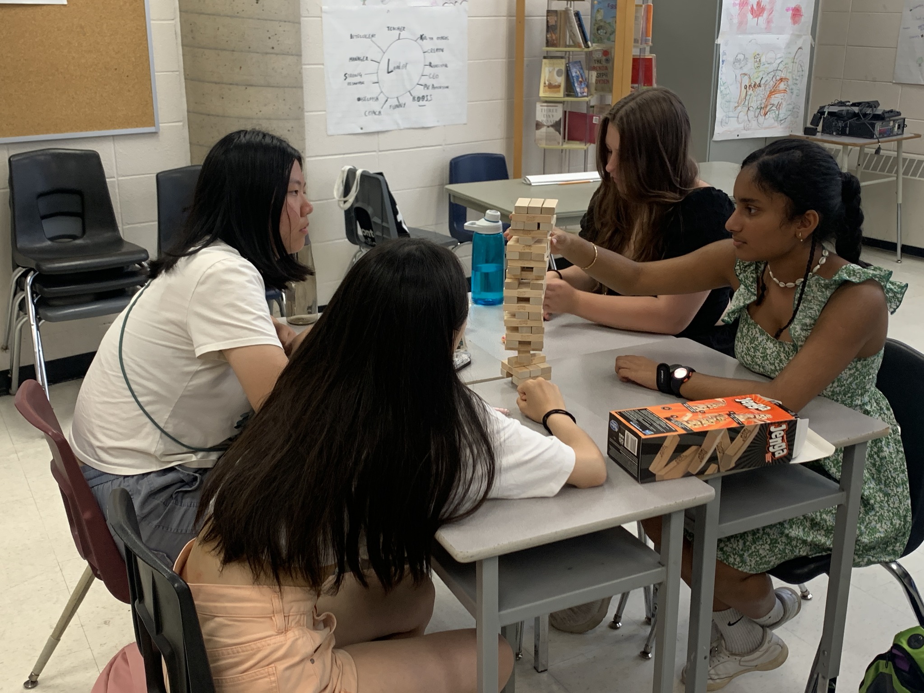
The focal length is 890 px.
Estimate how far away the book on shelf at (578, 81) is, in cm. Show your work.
Endpoints: (572, 61), (582, 97)
Actual size ≈ 19.6 cm
Size in the image = √((582 - 572)² + (97 - 61)²) = 37 px
Distance = focal length · actual size / size in the image = 890 · 19.6 / 37 = 471.5 cm
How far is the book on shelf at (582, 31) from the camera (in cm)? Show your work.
Endpoints: (576, 10), (588, 47)
Actual size ≈ 20.3 cm
Size in the image = √((588 - 576)² + (47 - 10)²) = 39 px
Distance = focal length · actual size / size in the image = 890 · 20.3 / 39 = 463.3 cm
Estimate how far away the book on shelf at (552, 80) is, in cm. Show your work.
Endpoints: (553, 58), (551, 97)
Actual size ≈ 20.7 cm
Size in the image = √((553 - 551)² + (97 - 58)²) = 39 px
Distance = focal length · actual size / size in the image = 890 · 20.7 / 39 = 472.4 cm
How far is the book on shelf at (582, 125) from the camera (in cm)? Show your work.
Endpoints: (565, 125), (598, 125)
Actual size ≈ 17.9 cm
Size in the image = 598 - 565 = 33 px
Distance = focal length · actual size / size in the image = 890 · 17.9 / 33 = 482.8 cm
